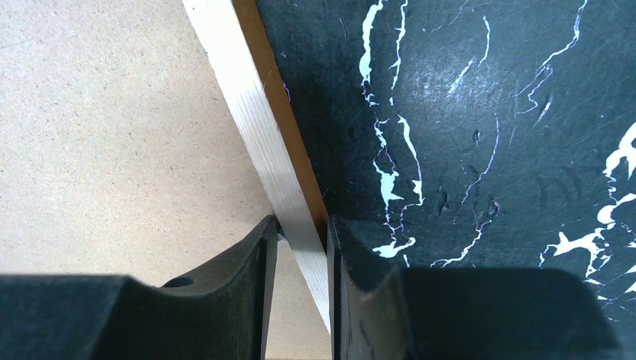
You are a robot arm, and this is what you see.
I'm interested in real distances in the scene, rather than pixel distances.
est. distance the point at <361, 73> to the point at <567, 99>: 0.072 m.
farther from camera (the point at <567, 99> vs the point at <505, 326>): The point at <567, 99>.
closest to lens, the point at <361, 73> or the point at <117, 147>: The point at <361, 73>.
the point at <308, 244> farther than the point at <153, 62> by: 0.033 m.
d(the point at <505, 326>, the point at <153, 62>): 0.130 m.
distance from camera to the point at <167, 124>: 0.131 m.
